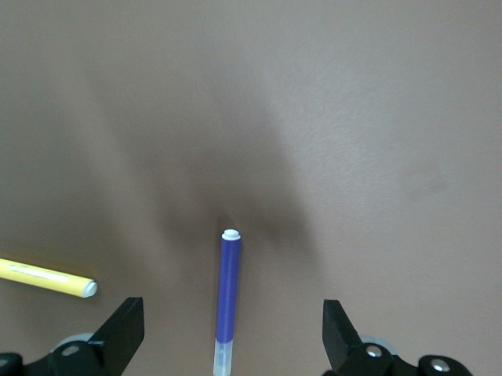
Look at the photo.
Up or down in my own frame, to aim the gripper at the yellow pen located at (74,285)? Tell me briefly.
You'd move down.
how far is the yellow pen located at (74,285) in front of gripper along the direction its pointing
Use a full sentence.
The approach depth from the fingertips to the yellow pen located at (74,285) is about 9.7 centimetres.
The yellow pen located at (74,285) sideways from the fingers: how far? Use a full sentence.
In the left-right direction, the yellow pen located at (74,285) is displaced from the claw by 14.7 centimetres left.
